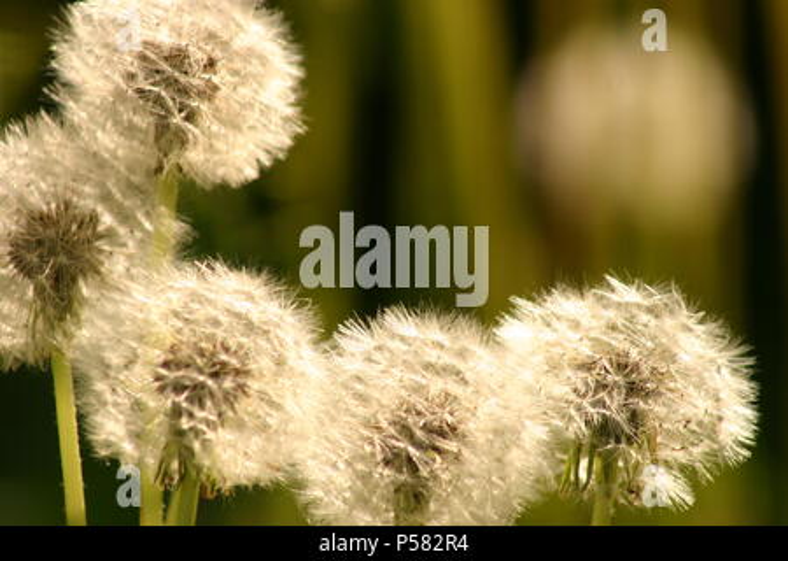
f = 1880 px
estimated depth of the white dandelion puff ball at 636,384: 31.7 cm
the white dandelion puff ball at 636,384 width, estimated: 4.8 cm
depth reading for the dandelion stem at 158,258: 31.8 cm
